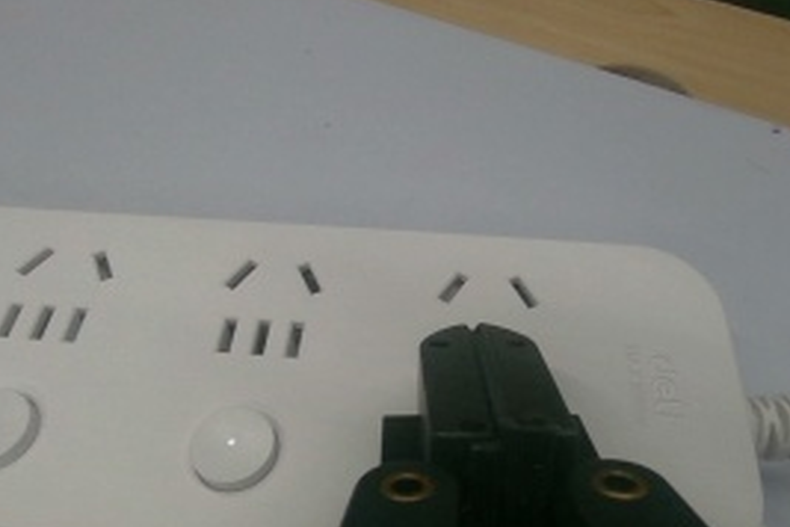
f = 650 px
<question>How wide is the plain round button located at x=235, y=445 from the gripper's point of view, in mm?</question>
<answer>14 millimeters.</answer>
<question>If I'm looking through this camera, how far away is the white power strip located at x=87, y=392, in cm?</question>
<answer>11.2 centimeters.</answer>
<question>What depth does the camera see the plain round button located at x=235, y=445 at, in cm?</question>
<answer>10.6 centimeters.</answer>
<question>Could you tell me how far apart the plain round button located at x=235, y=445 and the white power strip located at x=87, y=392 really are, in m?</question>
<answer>0.029 meters.</answer>
